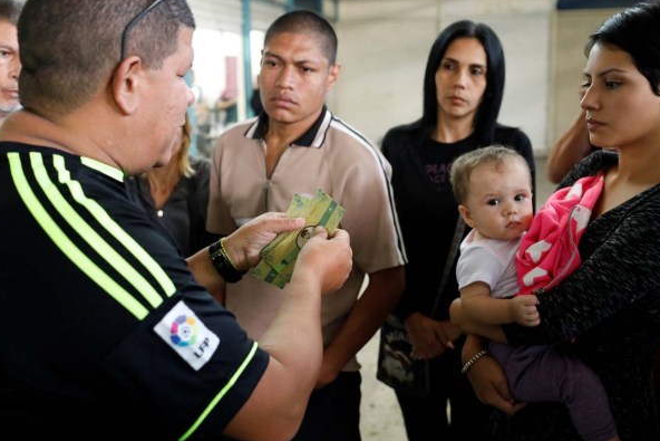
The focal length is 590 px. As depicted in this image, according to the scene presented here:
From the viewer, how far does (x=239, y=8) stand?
8163mm

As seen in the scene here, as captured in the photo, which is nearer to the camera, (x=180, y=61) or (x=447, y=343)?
(x=180, y=61)

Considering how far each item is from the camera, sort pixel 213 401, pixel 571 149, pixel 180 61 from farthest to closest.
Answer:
pixel 571 149, pixel 180 61, pixel 213 401

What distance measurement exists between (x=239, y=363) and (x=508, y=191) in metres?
1.13

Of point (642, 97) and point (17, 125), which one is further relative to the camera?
point (642, 97)

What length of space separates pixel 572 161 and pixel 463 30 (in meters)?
0.73

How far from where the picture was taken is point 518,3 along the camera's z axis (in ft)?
38.7

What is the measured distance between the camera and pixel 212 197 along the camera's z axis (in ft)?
7.16

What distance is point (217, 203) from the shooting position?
216cm

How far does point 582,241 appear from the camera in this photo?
1530 millimetres

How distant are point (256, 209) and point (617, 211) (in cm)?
113

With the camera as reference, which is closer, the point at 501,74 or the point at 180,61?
the point at 180,61

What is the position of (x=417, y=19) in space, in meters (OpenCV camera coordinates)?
(1.83, -4.21, 12.25)

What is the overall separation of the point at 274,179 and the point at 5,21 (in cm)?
125

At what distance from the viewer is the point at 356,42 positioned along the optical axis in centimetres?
1258

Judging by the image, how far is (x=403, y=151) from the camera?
235cm

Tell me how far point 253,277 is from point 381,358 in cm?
71

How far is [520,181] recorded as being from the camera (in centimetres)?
179

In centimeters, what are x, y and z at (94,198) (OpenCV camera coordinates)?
(-37, -4, 93)

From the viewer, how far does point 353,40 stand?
12.6 metres

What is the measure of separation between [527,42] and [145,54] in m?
12.2

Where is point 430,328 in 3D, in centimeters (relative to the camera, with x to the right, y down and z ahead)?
(37, 40, 215)

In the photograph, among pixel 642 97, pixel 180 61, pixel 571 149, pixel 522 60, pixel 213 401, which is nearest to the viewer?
pixel 213 401
